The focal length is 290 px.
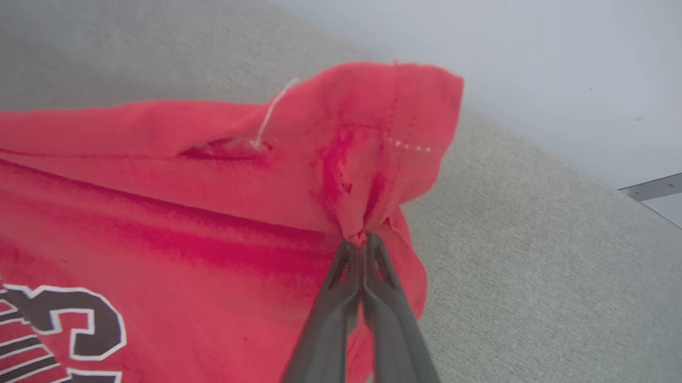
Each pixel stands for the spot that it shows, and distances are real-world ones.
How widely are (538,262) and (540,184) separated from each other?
70 millimetres

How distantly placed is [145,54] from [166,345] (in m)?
0.24

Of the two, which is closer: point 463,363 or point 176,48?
point 463,363

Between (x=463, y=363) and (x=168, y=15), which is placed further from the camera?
(x=168, y=15)

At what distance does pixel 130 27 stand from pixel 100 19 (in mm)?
33

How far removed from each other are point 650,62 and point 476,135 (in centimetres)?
18.1

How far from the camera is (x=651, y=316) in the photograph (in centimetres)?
22.9

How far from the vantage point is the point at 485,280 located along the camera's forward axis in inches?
8.93

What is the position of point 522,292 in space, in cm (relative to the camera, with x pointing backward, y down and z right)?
(-22.6, 8.1, 14.5)

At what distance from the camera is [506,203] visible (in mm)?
246

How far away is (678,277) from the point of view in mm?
241

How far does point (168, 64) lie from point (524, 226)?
34.1 cm

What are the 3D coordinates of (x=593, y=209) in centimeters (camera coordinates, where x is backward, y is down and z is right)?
(-25.2, 1.6, 22.8)

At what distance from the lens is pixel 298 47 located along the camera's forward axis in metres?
0.28

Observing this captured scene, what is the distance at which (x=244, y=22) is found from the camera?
285mm

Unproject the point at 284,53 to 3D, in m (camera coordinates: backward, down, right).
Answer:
(-0.276, -0.128, -0.052)

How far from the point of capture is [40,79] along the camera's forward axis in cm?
25.9

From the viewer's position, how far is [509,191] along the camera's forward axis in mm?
249

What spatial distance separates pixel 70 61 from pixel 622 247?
521mm

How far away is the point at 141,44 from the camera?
271 millimetres
